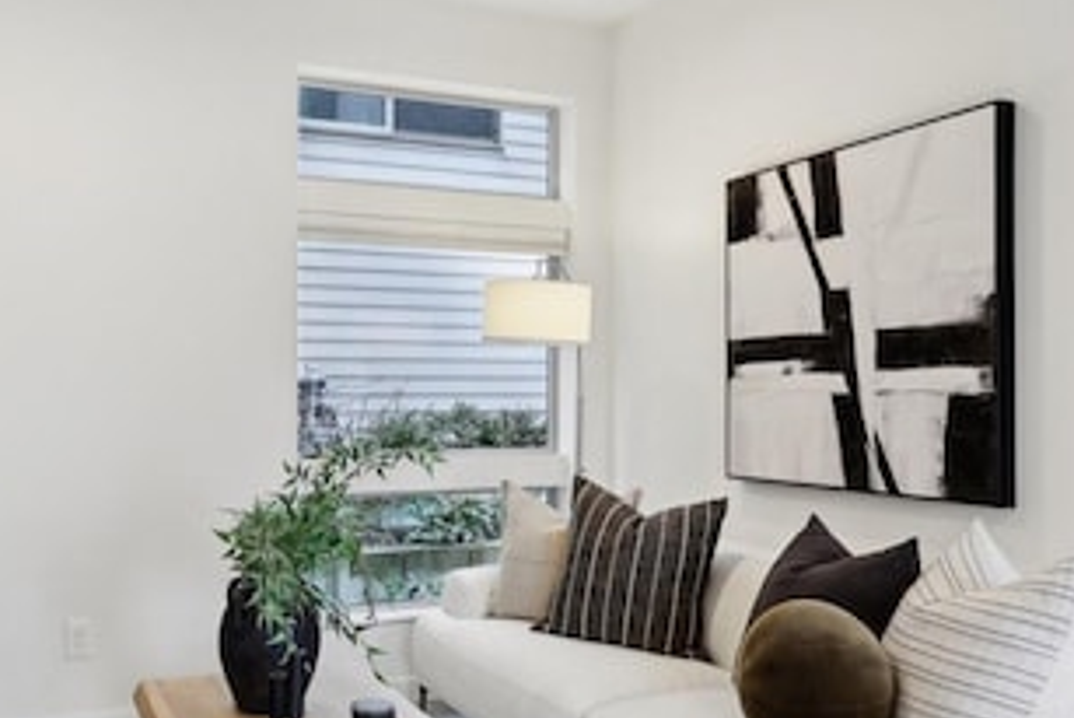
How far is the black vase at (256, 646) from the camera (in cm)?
256.8
